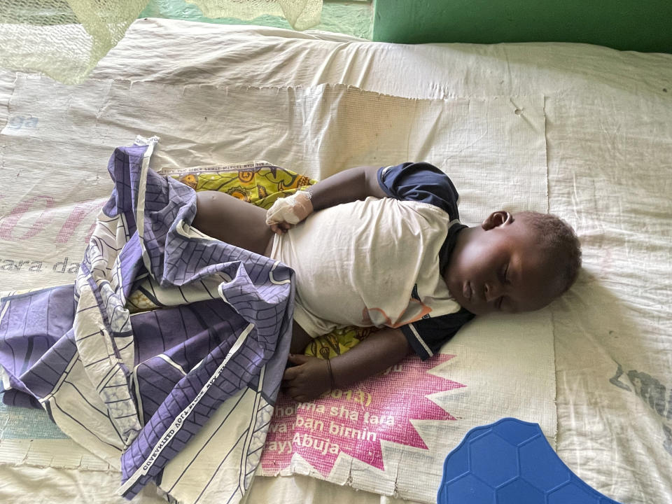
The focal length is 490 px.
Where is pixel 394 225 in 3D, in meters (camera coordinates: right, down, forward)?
(0.11, -0.05, 0.95)

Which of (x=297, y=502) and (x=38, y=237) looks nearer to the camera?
(x=297, y=502)

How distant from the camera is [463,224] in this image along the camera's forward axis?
1.05 m

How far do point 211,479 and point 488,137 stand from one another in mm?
919

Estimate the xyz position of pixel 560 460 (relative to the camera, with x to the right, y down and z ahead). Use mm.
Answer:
(358, 333, 786)

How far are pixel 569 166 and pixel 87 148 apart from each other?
3.63 ft

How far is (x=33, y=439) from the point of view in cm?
83

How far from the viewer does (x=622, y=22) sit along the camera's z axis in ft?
4.18

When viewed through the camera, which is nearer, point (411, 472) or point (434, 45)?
point (411, 472)

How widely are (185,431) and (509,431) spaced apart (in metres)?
0.53

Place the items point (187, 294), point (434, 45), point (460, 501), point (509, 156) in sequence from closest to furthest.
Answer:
point (460, 501) → point (187, 294) → point (509, 156) → point (434, 45)

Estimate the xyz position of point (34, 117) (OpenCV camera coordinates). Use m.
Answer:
(-0.72, -0.32, 1.18)

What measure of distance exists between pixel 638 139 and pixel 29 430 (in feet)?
4.47

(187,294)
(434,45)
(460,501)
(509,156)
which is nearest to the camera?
(460,501)

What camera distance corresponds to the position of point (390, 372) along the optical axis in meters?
0.92

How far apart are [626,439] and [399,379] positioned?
38cm

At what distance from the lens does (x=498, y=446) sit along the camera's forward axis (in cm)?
79

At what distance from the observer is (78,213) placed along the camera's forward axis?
1.08 meters

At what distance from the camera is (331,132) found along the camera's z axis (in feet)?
3.84

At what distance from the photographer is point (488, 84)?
1238mm

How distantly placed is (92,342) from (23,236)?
1.19ft

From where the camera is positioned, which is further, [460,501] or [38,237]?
[38,237]

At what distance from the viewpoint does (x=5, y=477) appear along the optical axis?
2.63 feet
